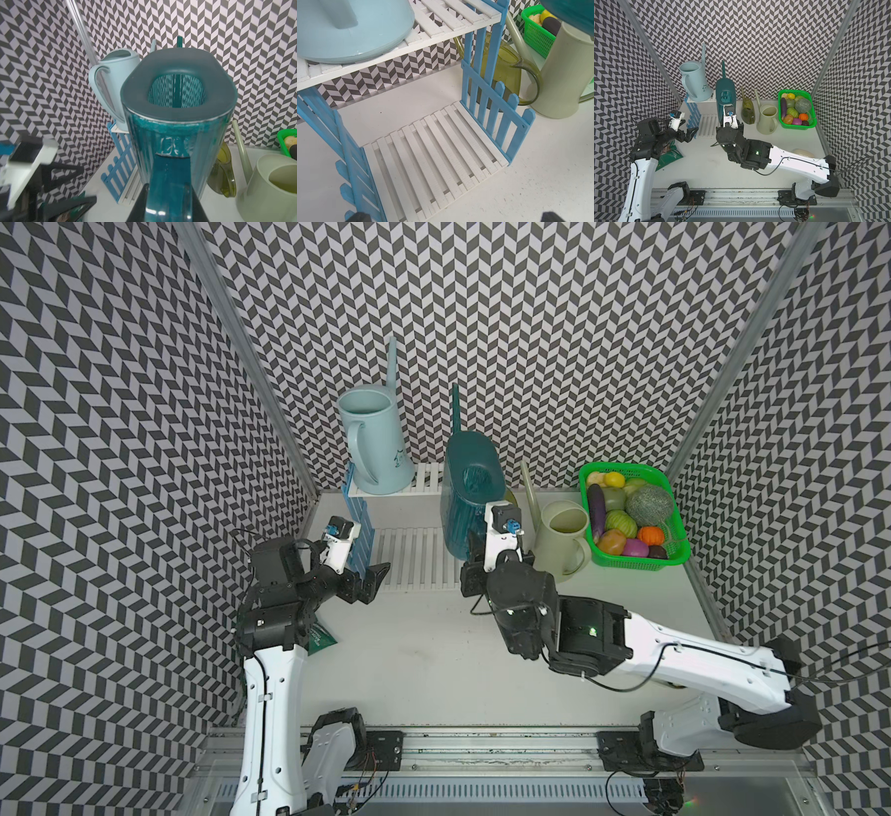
Input: left/right distance from the fingertips to the shelf rack located at (432, 165)
Output: Left by 0.8 inches
Input: In this picture, how far from the camera is the shelf rack located at (432, 165)?
1) 16.6 inches
2) 33.5 inches
Output: 1
